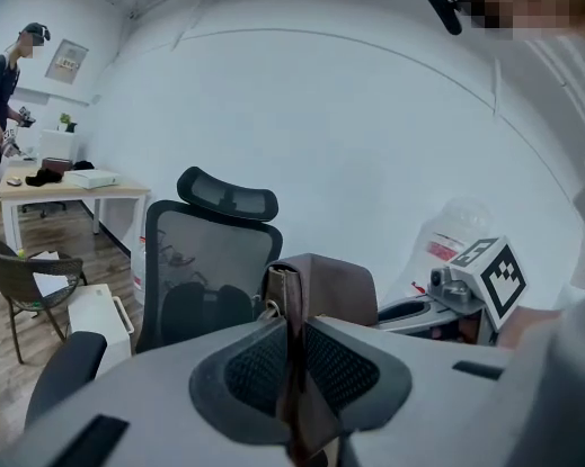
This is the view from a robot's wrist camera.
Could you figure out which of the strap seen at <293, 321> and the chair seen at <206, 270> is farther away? The chair, it's more distant.
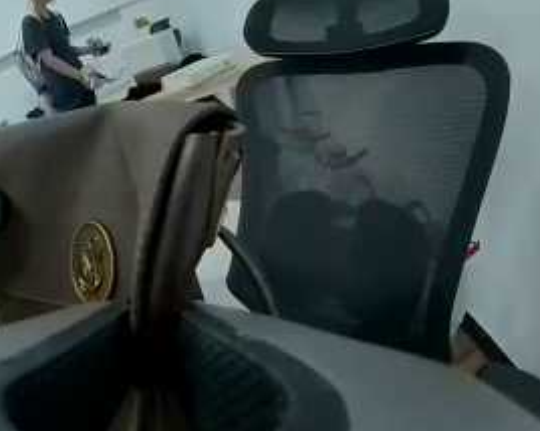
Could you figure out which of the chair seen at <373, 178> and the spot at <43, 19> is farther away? The spot at <43, 19>, it's more distant.
